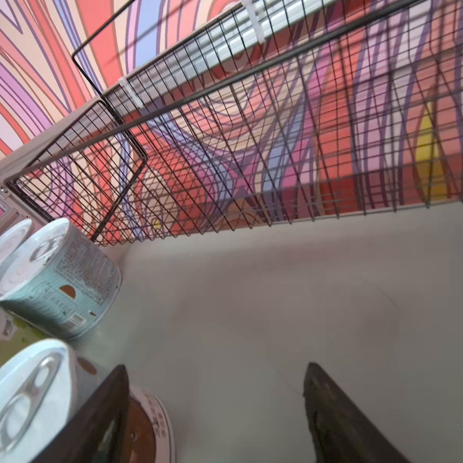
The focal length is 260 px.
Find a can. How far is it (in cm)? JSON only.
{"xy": [55, 283], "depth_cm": 18.5}
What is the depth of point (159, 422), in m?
0.125
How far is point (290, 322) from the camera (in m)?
0.133
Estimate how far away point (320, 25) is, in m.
0.239
